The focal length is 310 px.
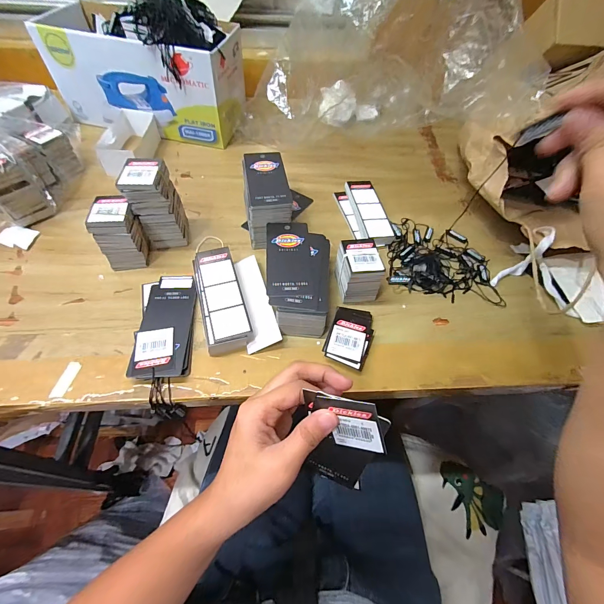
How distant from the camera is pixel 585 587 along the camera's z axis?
20.7 cm

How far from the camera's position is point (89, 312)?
1.116ft

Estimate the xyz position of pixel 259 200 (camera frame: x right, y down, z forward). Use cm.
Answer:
(-4.9, -11.8, 36.4)

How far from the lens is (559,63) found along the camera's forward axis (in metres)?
0.446

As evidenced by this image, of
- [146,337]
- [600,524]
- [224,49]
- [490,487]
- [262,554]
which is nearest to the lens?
[600,524]

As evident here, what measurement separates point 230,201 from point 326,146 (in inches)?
8.33

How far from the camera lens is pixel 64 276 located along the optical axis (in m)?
0.365

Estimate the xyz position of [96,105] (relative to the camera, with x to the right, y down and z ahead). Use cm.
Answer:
(-33.3, -31.8, 51.0)

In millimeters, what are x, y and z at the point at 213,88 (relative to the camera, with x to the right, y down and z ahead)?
(-128, -310, 456)

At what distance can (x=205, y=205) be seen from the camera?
17.66 inches

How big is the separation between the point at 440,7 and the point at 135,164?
1.054 feet

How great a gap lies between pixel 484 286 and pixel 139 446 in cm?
110.3

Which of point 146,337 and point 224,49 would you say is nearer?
point 146,337

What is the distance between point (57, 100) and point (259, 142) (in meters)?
0.328

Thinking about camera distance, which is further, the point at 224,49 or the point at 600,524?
the point at 224,49

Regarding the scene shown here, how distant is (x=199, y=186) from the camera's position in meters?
0.473

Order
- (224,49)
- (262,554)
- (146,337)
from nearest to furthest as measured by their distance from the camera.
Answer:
(146,337) → (262,554) → (224,49)

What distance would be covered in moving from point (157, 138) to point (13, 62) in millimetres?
365

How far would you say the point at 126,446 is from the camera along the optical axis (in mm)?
1022

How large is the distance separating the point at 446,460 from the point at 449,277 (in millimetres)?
340

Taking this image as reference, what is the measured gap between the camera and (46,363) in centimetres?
30.4

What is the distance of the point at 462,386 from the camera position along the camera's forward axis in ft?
1.043

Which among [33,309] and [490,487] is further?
[490,487]
